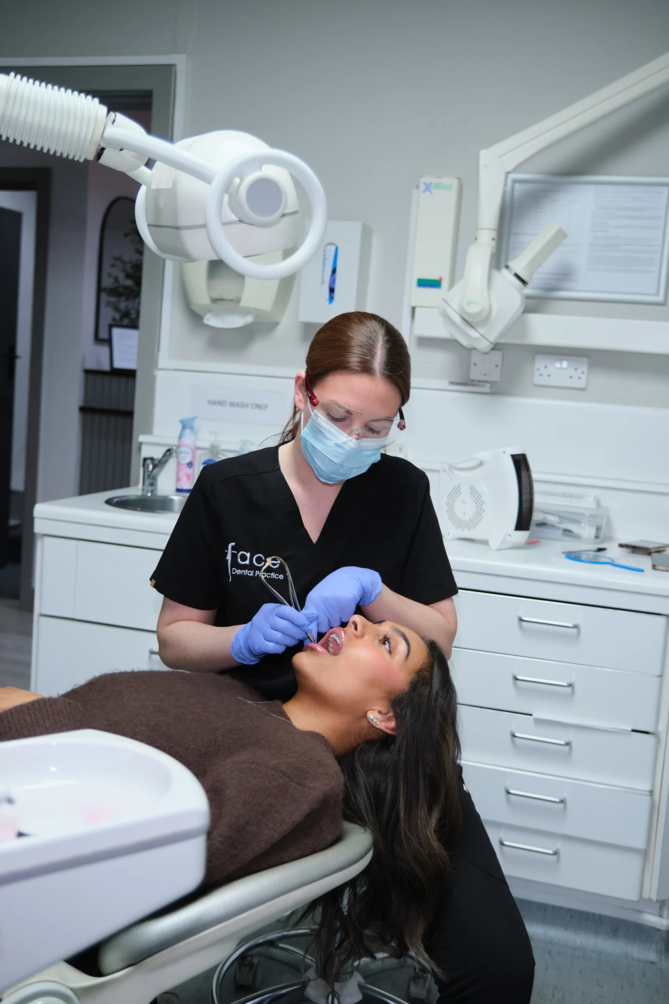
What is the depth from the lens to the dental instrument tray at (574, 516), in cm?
278.0
